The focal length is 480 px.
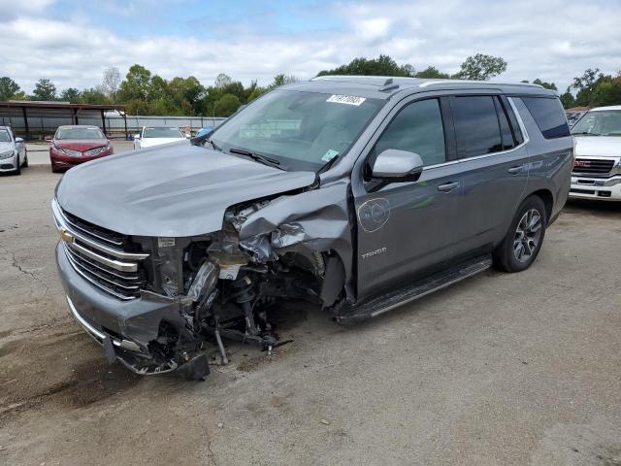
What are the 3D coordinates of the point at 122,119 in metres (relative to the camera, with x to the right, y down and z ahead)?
(-16.37, -9.85, 41.94)

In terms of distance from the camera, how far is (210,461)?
2.53 meters

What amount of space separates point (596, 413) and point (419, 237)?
1.66m

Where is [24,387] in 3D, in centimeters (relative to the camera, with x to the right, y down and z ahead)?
(-187, 101, 315)

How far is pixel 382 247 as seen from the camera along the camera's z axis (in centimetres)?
359

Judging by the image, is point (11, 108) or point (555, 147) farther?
point (11, 108)

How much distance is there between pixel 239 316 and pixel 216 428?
928 mm

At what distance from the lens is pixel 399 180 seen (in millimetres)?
3605

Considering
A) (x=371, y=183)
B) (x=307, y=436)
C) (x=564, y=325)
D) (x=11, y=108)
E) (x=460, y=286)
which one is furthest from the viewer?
(x=11, y=108)

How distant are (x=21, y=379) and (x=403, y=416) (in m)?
2.53

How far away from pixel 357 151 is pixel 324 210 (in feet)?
1.81

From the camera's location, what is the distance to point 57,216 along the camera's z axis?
11.1ft

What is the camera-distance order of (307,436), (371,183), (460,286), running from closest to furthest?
(307,436) < (371,183) < (460,286)

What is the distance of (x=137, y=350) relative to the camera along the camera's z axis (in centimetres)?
280

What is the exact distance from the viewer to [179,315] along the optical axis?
2.80 metres

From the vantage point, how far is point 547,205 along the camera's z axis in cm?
558

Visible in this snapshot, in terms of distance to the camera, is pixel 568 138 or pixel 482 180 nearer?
pixel 482 180

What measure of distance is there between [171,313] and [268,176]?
111cm

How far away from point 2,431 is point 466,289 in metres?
4.06

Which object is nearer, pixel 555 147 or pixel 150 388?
pixel 150 388

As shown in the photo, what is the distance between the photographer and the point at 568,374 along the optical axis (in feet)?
11.2

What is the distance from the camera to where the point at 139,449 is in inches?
103

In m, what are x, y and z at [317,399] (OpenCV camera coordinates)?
(0.05, 1.06, 3.07)
